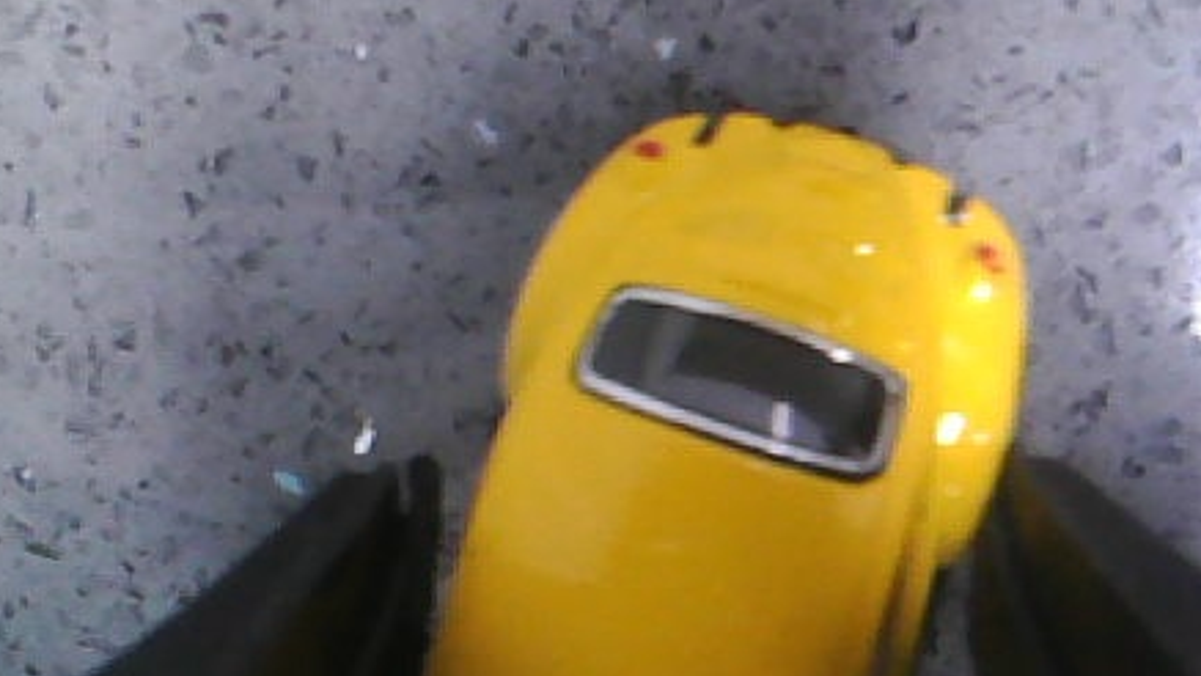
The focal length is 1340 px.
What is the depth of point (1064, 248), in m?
0.13
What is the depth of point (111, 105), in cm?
15.3
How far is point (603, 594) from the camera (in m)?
0.10
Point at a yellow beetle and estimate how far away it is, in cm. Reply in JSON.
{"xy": [768, 344], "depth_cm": 10.8}
